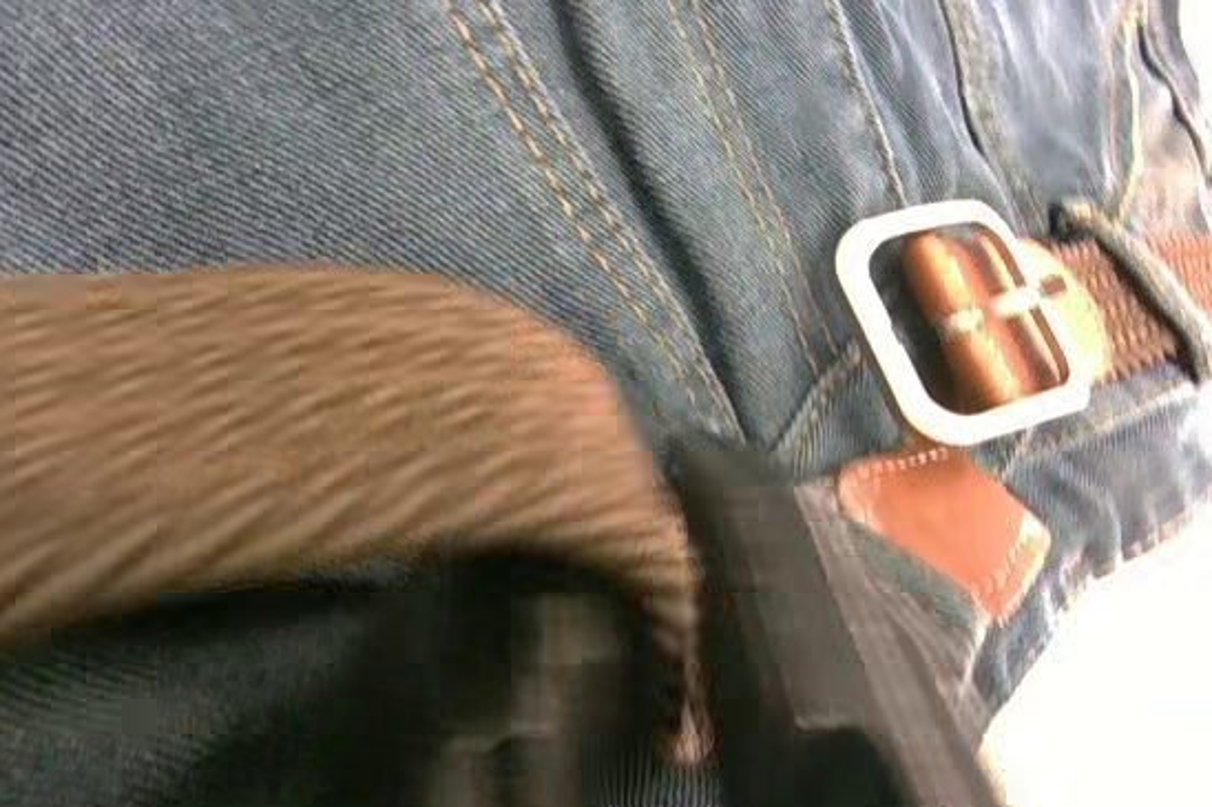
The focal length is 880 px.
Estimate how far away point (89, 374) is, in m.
0.062
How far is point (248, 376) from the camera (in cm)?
6.4
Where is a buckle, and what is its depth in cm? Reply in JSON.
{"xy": [927, 416], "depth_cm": 14.2}
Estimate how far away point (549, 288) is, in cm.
11.6
